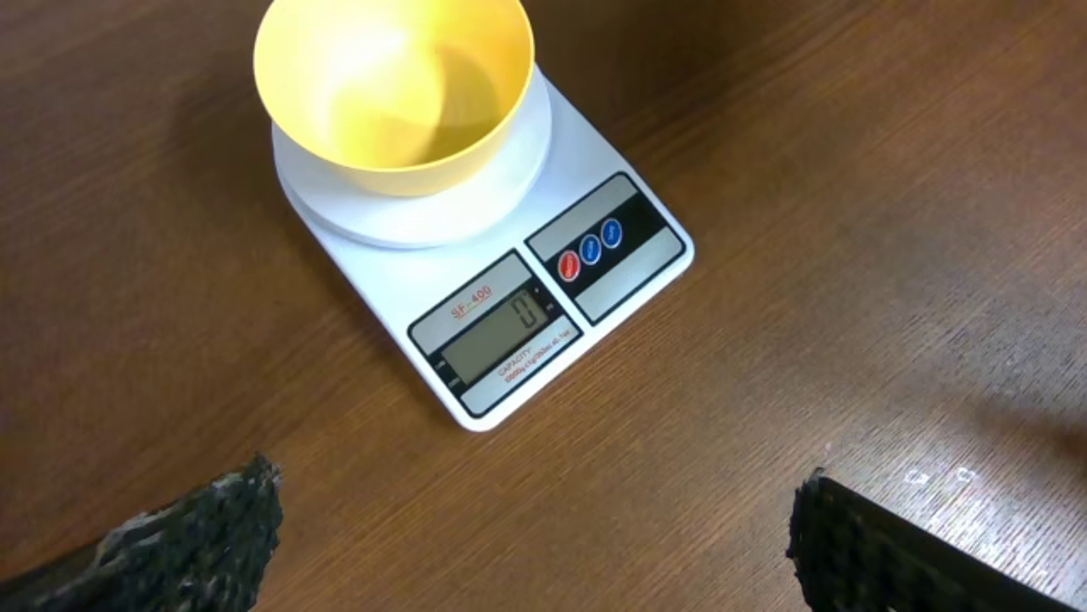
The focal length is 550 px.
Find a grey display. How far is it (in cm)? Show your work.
Location: (515, 320)
Edge pixels: (454, 368), (536, 302)
Apparent span = sqrt((536 - 454)**2 + (368 - 302)**2) = 105 px
Actual span ~ 5.1 cm
Depth = focal length * actual span / apparent span = 550 * 5.1 / 105 = 26.7 cm
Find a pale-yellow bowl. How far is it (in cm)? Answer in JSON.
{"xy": [394, 77], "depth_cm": 28.3}
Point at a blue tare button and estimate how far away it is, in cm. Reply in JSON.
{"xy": [613, 230], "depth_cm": 28.8}
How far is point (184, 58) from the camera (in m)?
0.33
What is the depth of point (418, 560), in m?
0.26
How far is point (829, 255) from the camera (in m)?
0.31
